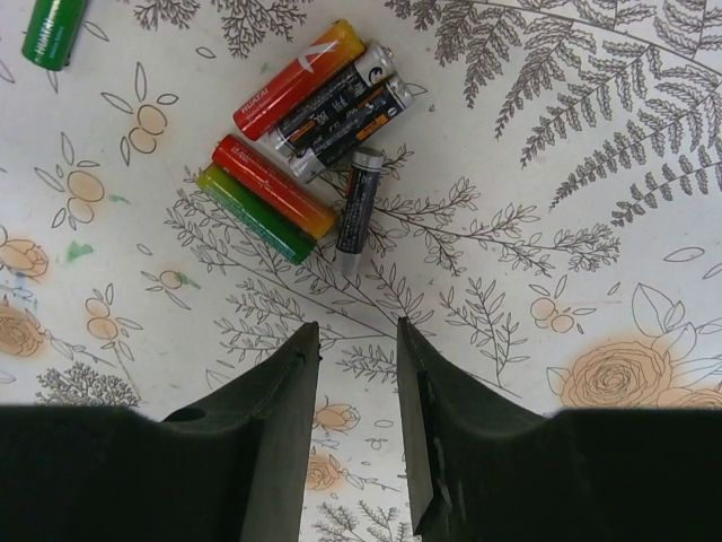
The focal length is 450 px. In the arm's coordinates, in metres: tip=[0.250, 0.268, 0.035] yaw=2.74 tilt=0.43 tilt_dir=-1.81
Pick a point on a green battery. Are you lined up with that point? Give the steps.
Green battery: pixel (56, 19)
Going straight down, the gripper lands at: (362, 303)
Gap right in the image ≈ -0.084 m
Gap up in the image ≈ 0.094 m
Image right, in the arm's axes = (cos(yaw), sin(yaw)) = (cos(2.74), sin(2.74)) = (-0.920, 0.391)
Image up, in the arm's axes = (-sin(yaw), cos(yaw)) = (-0.391, -0.920)
Move = gap right * image right + gap up * image up = -0.084 * (-0.920, 0.391) + 0.094 * (-0.391, -0.920) = (0.041, -0.119) m
New position = tip + move = (0.250, 0.268) + (0.041, -0.119) = (0.291, 0.149) m
Length of the move = sqrt(0.041^2 + (-0.119)^2) = 0.126 m
Lined up (within 0.02 m)? 0.126 >= 0.02, so no
